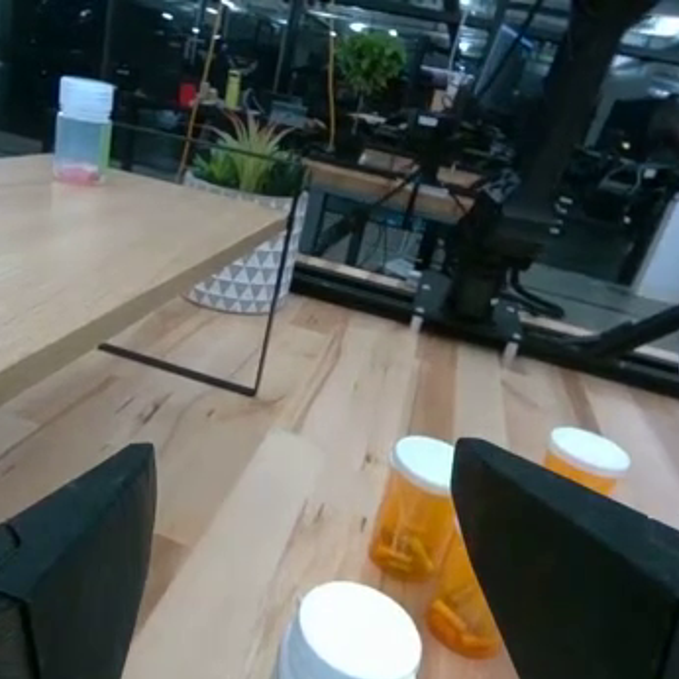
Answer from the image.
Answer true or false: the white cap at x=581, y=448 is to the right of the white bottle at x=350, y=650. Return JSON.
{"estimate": "true"}

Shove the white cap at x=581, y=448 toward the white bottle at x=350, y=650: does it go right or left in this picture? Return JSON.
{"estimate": "left"}

